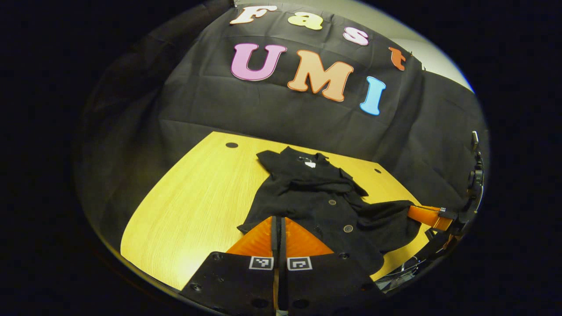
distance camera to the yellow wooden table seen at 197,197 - 255 mm
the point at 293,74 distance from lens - 599 mm
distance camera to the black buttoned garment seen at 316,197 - 331 mm
